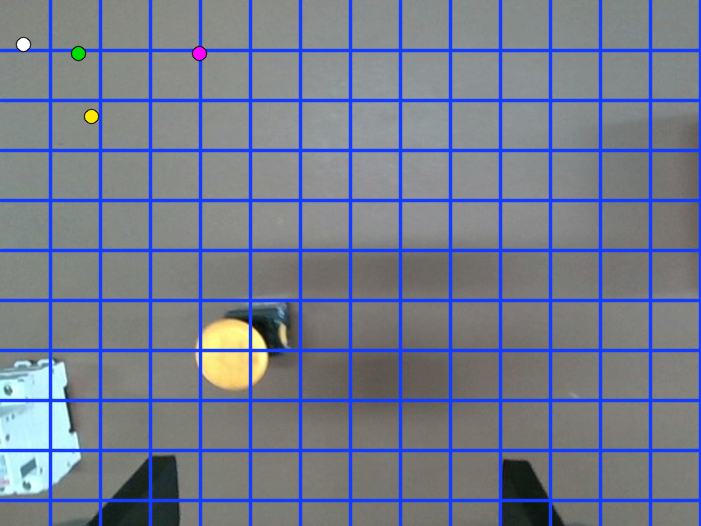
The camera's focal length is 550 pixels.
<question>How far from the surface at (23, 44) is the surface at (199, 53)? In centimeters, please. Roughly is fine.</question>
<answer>12 centimetres</answer>
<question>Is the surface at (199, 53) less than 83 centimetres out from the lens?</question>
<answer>yes</answer>
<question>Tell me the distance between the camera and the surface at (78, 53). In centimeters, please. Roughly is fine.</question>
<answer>36 centimetres</answer>
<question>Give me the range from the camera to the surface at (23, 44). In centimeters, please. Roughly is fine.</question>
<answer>37 centimetres</answer>
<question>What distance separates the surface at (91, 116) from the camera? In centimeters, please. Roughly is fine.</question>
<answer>37 centimetres</answer>
